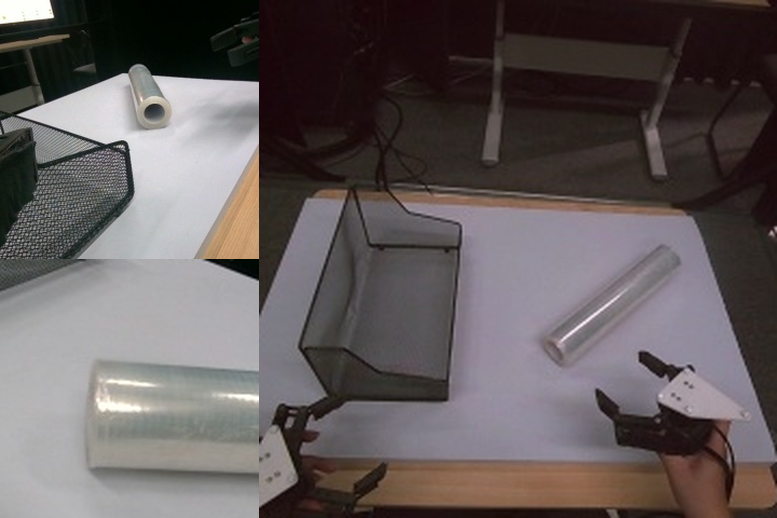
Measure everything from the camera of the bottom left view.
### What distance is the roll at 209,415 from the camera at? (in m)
0.221

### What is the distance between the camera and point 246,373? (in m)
0.239

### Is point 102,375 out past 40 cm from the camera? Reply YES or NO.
NO

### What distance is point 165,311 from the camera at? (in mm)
408

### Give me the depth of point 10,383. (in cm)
28.8

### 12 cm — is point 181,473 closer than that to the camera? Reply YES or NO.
NO

